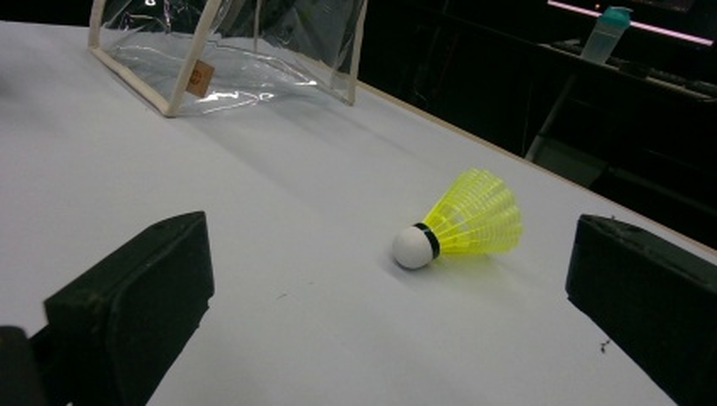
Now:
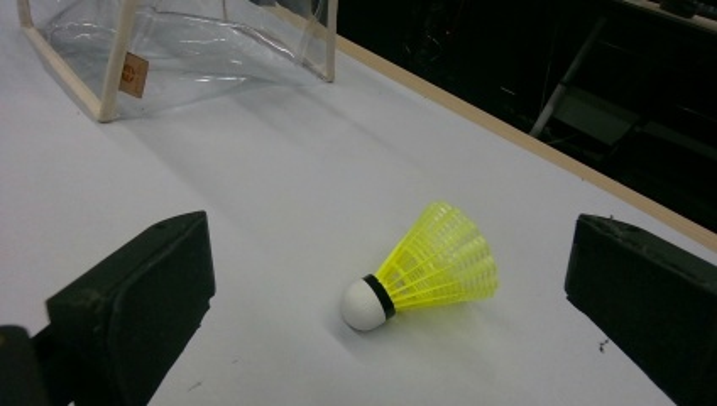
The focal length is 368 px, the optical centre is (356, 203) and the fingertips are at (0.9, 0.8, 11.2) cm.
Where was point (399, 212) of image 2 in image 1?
[426, 196]
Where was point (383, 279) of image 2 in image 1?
[429, 225]
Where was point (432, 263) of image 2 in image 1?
[468, 210]
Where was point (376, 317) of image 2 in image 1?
[426, 253]
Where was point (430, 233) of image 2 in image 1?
[465, 189]
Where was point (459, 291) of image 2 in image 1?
[490, 235]
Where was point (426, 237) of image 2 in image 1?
[462, 192]
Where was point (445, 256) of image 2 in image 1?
[479, 204]
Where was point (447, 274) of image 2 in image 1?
[481, 219]
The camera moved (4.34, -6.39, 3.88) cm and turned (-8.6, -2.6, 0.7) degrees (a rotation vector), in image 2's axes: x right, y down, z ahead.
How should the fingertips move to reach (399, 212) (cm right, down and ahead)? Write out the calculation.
Match in image 1: (426, 196)
Lens distortion: small
Corrected for the turn = (426, 196) rotated by (8.6, 2.6, -0.7) degrees = (444, 139)
Shift in y = 139 - 212 = -73 px
Pixels from centre = 139 - 203 = -64 px
Depth = (focal length · move down - pixels from centre · move ahead) / shift = (368 · (-6.39) - (-64) · 3.88) / (-73) = (-2351.52 - (-248.32)) / (-73) = -2103.2 / (-73) = 28.8 cm
Right of the camera = (x - centre x) · depth / focal length = (399 - 356) · 28.8 / 368 = 3.4 cm
Down from the camera = (y - centre y) · depth / focal length = (212 - 203) · 28.8 / 368 = 0.7 cm
From the fingertips = (right, down, depth) - fingertips = (3.4, 0.7, 28.8) - (0.9, 0.8, 11.2) = (2.5, -0.1, 17.6) cm
Between the fingers? no
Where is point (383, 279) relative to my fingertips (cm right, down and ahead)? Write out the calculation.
Match in image 1: (429, 225)
Lens distortion: small
Corrected for the turn = (429, 225) rotated by (8.6, 2.6, -0.7) degrees = (447, 169)
Shift in y = 169 - 279 = -110 px
Pixels from centre = 169 - 203 = -34 px
Depth = (focal length · move down - pixels from centre · move ahead) / shift = (368 · (-6.39) - (-34) · 3.88) / (-110) = (-2351.52 - (-131.92)) / (-110) = -2219.6 / (-110) = 20.2 cm
Right of the camera = (x - centre x) · depth / focal length = (383 - 356) · 20.2 / 368 = 1.5 cm
Down from the camera = (y - centre y) · depth / focal length = (279 - 203) · 20.2 / 368 = 4.2 cm
From the fingertips = (right, down, depth) - fingertips = (1.5, 4.2, 20.2) - (0.9, 0.8, 11.2) = (0.6, 3.4, 9.0) cm
Between the fingers? no
